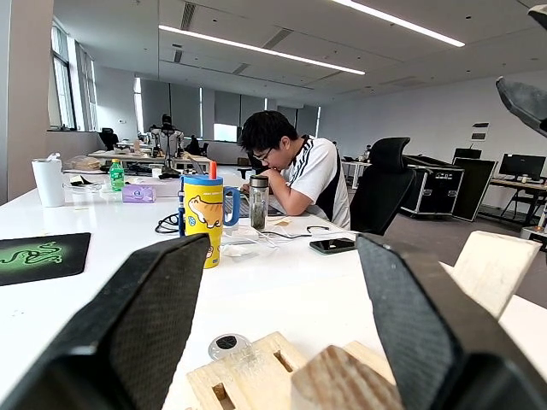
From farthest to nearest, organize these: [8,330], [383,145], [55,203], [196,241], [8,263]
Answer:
[383,145], [55,203], [8,263], [8,330], [196,241]

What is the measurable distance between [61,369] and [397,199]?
1.178 m

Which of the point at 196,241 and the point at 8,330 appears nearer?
the point at 196,241

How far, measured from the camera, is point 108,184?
48.64 inches

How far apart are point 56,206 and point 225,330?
0.927 m

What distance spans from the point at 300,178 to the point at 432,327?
1.048m

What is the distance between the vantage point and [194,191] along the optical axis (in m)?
0.528

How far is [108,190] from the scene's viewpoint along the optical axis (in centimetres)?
118.0

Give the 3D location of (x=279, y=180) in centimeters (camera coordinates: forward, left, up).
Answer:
(110.1, -0.4, 18.2)

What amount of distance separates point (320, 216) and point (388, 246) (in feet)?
3.549

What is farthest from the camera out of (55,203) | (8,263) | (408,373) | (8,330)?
(55,203)

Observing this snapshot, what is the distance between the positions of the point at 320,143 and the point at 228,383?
97.8cm

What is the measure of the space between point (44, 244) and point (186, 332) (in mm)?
784

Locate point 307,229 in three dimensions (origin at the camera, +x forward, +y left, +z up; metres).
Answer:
(0.898, -0.098, -0.022)

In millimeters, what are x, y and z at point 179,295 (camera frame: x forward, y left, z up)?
(77, 29, -21)

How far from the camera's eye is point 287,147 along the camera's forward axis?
112.1cm

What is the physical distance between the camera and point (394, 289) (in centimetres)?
7.0

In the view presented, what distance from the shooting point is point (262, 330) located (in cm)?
40.6

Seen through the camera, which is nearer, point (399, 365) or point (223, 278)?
point (399, 365)

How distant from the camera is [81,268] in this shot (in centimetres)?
54.7

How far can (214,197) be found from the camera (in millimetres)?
542

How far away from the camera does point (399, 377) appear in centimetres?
6.8

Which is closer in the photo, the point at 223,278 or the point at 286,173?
the point at 223,278
